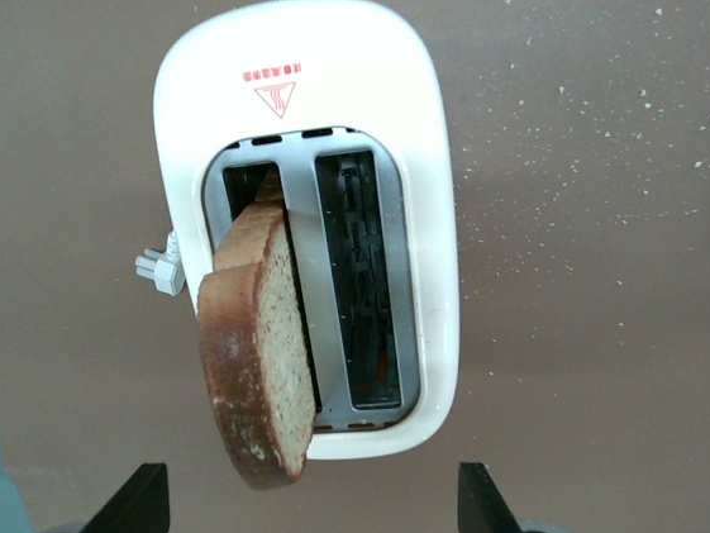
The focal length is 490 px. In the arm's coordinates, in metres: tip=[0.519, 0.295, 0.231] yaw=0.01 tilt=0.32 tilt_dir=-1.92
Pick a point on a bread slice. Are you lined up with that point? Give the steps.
Bread slice: pixel (256, 361)
Going straight down, the gripper lands at: (344, 349)
Offset right in the picture ≈ -0.020 m
Offset up in the picture ≈ 0.036 m (measured in the arm's xy plane; from this camera angle, the point appears below the landing spot)
Picture right, in the arm's axes = (cos(yaw), sin(yaw)) = (cos(0.01), sin(0.01)) = (1.000, 0.010)
Picture up, in the arm's axes = (-sin(yaw), cos(yaw)) = (-0.010, 1.000)
Move = offset right × picture right + offset up × picture up = -0.020 × (1.000, 0.010) + 0.036 × (-0.010, 1.000) = (-0.020, 0.036) m
Goal = tip + move = (0.519, 0.295) + (-0.020, 0.036) = (0.499, 0.331) m
Distance to move = √((-0.020)² + 0.036²) = 0.041 m
Lined up (within 0.02 m)? 0.041 ≥ 0.02, so no
